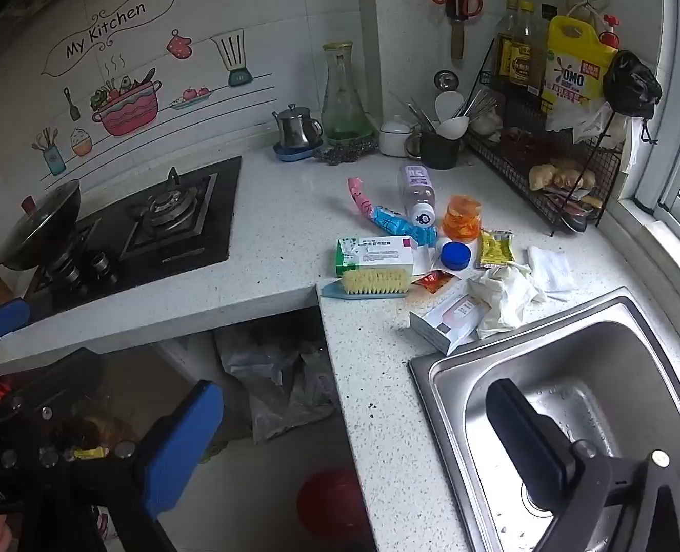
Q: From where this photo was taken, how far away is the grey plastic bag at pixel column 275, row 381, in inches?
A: 30.3in.
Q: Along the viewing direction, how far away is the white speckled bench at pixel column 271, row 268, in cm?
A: 47.1cm.
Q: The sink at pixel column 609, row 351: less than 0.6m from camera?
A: Yes.
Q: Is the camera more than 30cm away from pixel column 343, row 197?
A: Yes.
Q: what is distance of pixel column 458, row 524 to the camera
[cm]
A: 20.4cm.
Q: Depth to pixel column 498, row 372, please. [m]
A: 0.330m.
